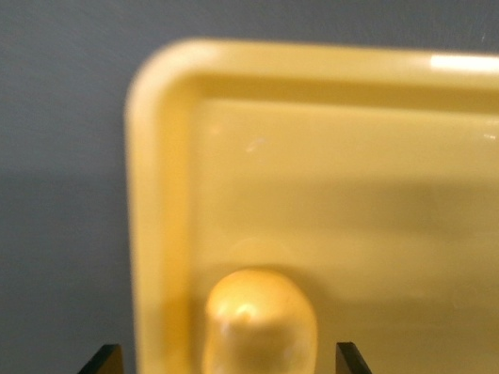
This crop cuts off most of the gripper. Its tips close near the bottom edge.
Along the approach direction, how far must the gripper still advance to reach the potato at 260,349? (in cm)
2.1
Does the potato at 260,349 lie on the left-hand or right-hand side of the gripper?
right
